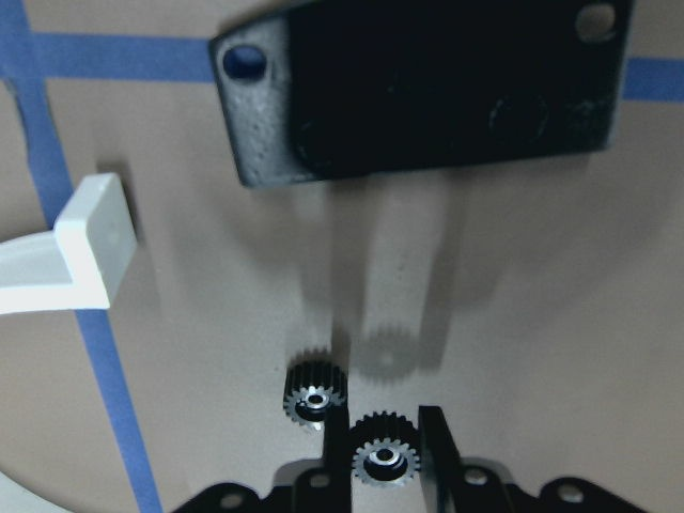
the tiny gear at 386,460 height off gripper centerline, wrist view ... 3 mm down
camera depth of the tiny gear at 386,460 ... 151 mm
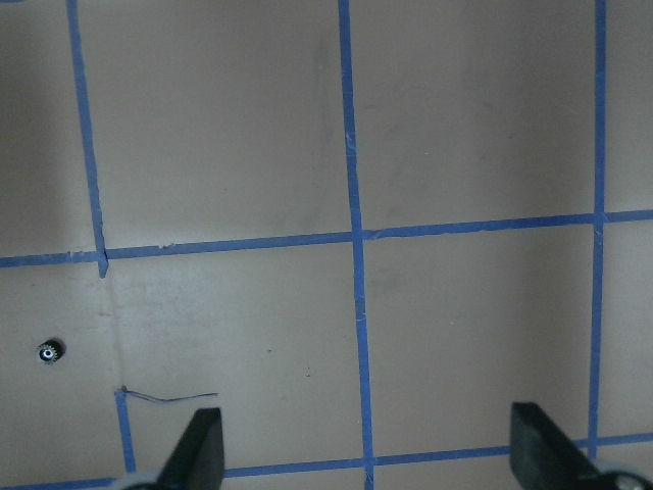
camera depth of the tiny gear ... 467 mm
